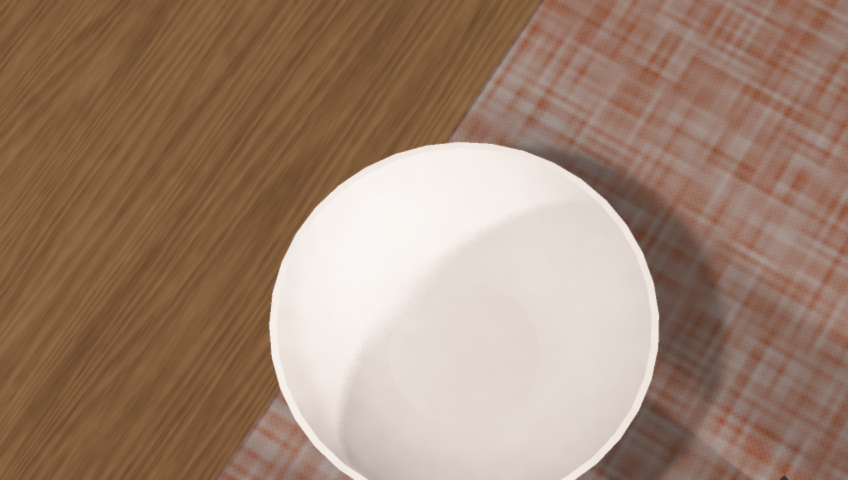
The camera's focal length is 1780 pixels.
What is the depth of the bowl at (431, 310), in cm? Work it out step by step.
Real span ≈ 16.1 cm
Endpoints: (271, 310), (657, 310)
Span in the image = 657 − 271 = 386 px
Depth = focal length × real span / span in the image = 1780 × 16.1 / 386 = 74.2 cm
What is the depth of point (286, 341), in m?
0.749
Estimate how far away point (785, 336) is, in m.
0.787
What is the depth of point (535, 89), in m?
0.833
